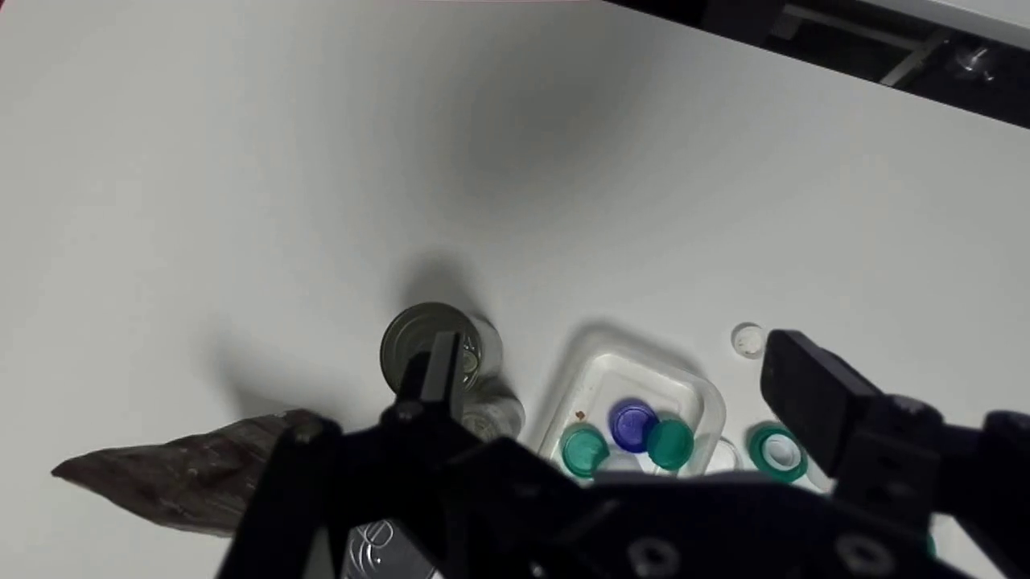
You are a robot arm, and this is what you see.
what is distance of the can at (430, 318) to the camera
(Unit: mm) approximately 390 millimeters
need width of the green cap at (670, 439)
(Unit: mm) approximately 38 millimeters
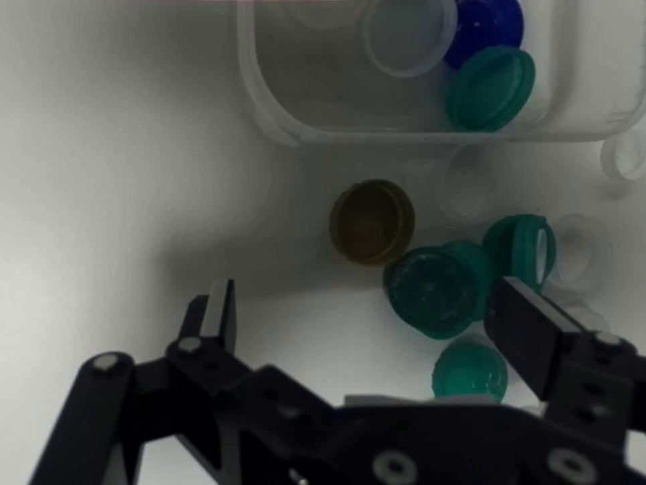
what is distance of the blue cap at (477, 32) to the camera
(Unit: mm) approximately 215 millimeters
